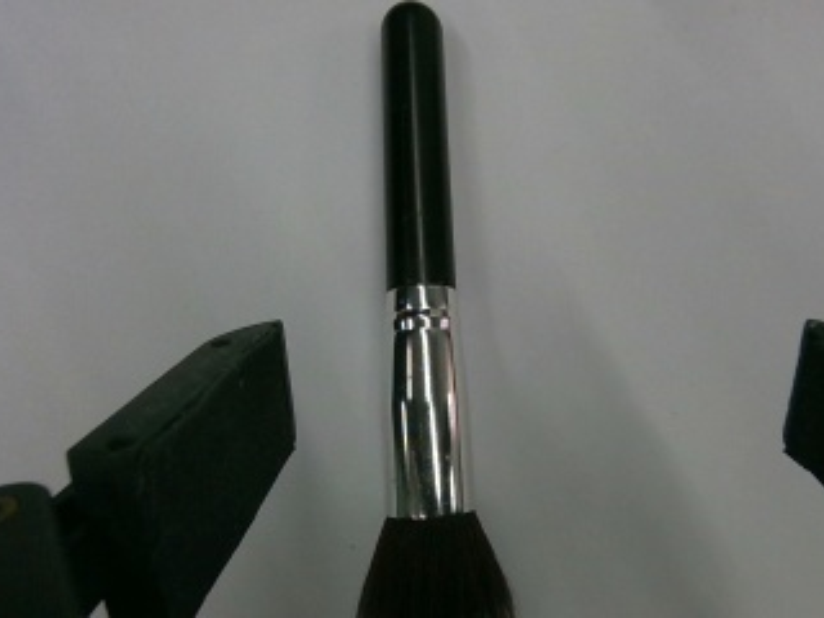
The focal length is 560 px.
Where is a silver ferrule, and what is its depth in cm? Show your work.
Location: (426, 390)
Endpoints: (426, 286), (429, 515)
Apparent size = sqrt((429 - 426)^2 + (515 - 286)^2) = 229 px
True size: about 5.1 cm
Depth = focal length * true size / apparent size = 560 * 5.1 / 229 = 12.5 cm
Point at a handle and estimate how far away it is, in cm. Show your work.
Location: (418, 163)
Endpoints: (384, 146), (446, 145)
Apparent size = sqrt((446 - 384)^2 + (146 - 145)^2) = 62 px
True size: about 1.5 cm
Depth = focal length * true size / apparent size = 560 * 1.5 / 62 = 13.5 cm
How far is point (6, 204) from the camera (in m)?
0.136
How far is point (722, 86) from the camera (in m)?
0.168
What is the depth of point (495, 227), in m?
0.150
